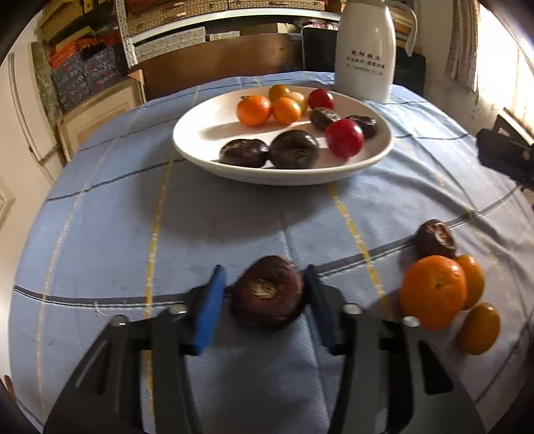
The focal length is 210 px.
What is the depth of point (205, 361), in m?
0.095
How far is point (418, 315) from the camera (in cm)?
7.8
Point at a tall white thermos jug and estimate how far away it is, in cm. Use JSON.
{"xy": [358, 65], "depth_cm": 29.1}
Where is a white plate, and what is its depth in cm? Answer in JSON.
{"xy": [210, 124], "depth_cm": 24.8}
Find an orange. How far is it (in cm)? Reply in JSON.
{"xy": [253, 110], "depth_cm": 22.3}
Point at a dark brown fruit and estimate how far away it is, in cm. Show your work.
Pixel: (267, 292)
Endpoints: (233, 286), (302, 295)
Apparent size = sqrt((302 - 233)**2 + (295 - 286)**2) = 70 px
True size ~ 3.6 cm
Distance from the camera = focal length * true size / apparent size = 210 * 3.6 / 70 = 10.8 cm
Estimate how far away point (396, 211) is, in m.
0.154
